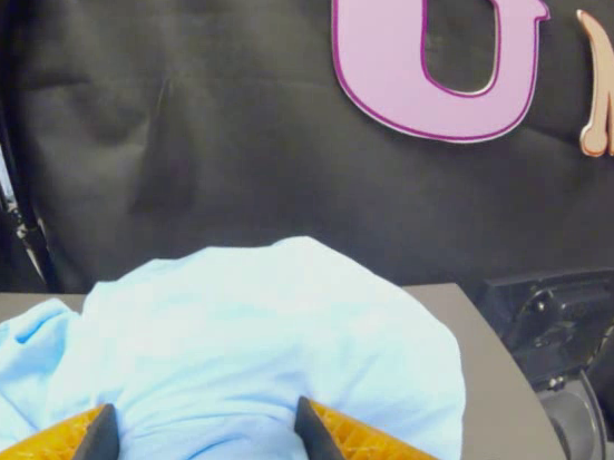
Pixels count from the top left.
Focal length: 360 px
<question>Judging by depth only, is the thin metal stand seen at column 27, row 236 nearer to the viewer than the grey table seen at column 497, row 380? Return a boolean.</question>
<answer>false</answer>
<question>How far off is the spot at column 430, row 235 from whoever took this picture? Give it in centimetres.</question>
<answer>49.2 cm</answer>
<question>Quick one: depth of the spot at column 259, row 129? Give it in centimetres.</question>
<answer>37.3 cm</answer>
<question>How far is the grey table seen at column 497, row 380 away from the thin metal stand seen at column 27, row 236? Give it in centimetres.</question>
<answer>45.3 cm</answer>
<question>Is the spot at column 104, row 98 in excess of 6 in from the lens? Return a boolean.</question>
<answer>true</answer>
